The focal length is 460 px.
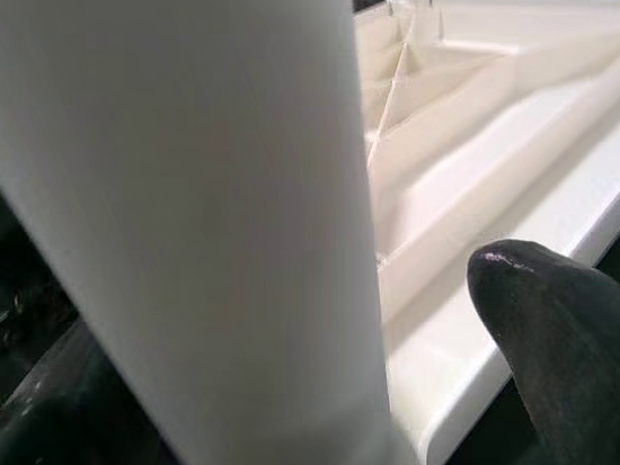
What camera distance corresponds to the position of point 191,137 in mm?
56

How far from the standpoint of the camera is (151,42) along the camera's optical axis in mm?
51

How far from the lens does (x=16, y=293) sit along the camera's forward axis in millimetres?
129

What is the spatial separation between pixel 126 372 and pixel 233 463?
0.82 inches

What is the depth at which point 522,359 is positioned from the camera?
0.078 metres

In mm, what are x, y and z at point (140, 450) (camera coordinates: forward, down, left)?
(62, 30, 23)

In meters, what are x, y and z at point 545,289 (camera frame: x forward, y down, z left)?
(0.073, 0.009, -0.038)

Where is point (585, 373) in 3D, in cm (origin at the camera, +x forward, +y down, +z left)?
(6.3, 1.9, -3.8)

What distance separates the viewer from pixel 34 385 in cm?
6.0

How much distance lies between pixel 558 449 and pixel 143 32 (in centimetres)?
8.2

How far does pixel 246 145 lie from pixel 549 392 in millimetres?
59

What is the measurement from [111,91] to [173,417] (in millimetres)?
46

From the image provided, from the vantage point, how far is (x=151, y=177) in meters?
0.058

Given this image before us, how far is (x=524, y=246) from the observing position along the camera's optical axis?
89mm

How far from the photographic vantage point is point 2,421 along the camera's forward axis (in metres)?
0.057

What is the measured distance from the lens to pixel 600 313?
2.59 inches
